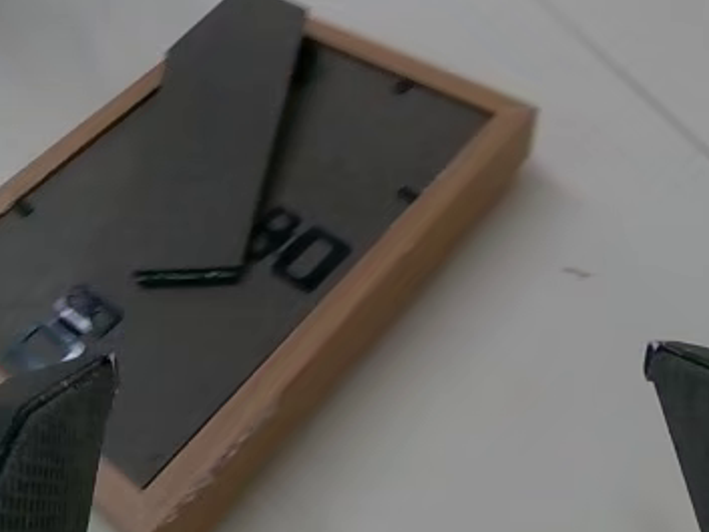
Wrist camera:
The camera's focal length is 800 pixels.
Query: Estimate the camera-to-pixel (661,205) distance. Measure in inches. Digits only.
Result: 9.4
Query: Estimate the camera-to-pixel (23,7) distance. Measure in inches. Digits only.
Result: 12.7
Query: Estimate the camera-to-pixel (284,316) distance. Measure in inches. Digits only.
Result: 7.4
